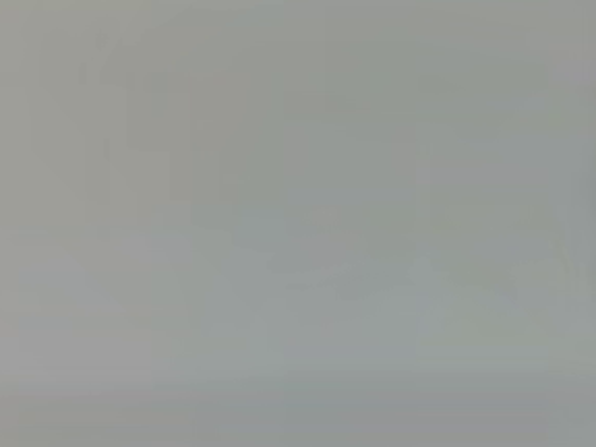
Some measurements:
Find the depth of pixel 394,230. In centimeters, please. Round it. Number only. 55
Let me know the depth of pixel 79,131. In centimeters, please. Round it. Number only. 61
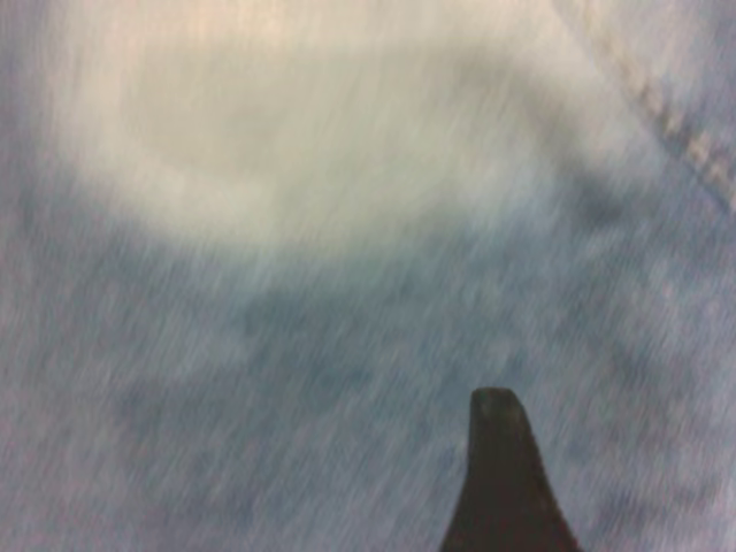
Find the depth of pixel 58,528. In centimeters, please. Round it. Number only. 18
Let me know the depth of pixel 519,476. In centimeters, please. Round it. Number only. 10
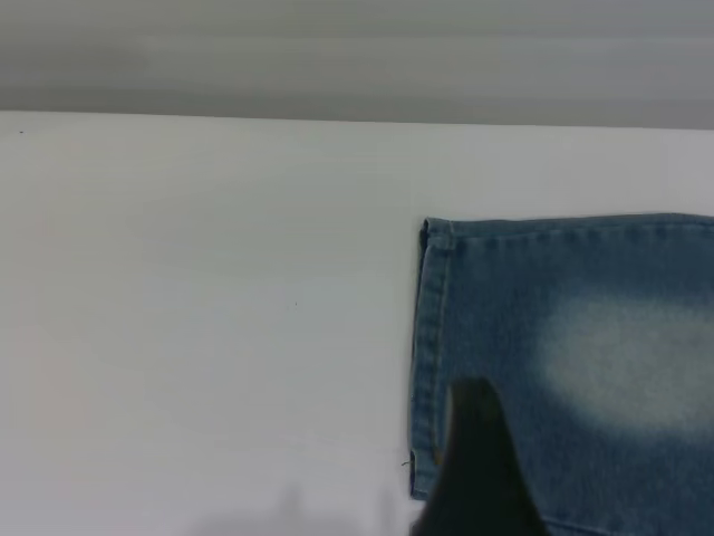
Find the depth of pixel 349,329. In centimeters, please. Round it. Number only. 45
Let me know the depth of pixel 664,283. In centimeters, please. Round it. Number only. 48
